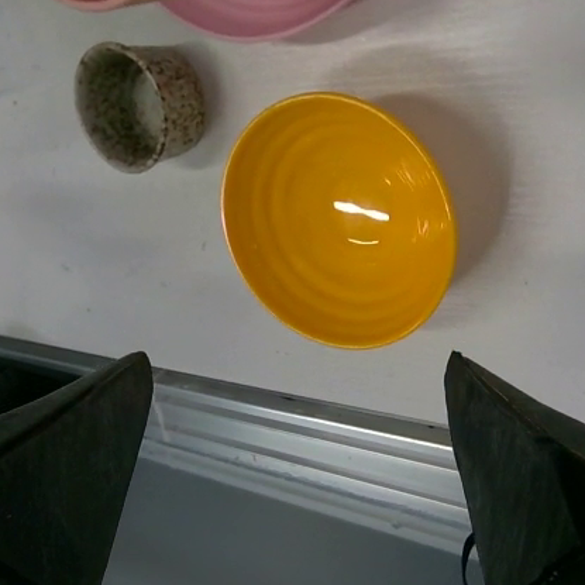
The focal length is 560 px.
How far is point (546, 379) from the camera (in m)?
0.29
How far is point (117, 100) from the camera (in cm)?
34.7
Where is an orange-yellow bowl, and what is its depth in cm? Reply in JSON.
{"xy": [340, 229], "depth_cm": 30.6}
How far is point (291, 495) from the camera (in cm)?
43.7
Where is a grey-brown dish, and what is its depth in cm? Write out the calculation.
Location: (140, 96)
Endpoints: (76, 107), (203, 107)
Apparent size = 203 − 76 = 127 px
Actual size ≈ 7.8 cm
Distance = focal length × actual size ÷ apparent size = 560 × 7.8 ÷ 127 = 34.4 cm
